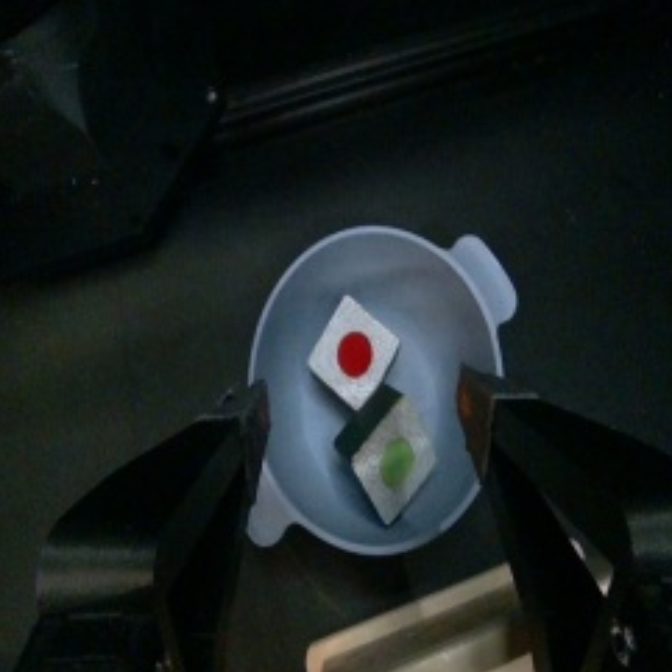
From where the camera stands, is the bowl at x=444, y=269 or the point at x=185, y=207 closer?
the bowl at x=444, y=269

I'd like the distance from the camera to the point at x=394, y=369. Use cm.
25.7 centimetres

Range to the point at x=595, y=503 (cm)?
7.7 centimetres

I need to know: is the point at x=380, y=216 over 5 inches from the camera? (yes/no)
yes

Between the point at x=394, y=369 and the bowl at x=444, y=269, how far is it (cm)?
5.4 centimetres

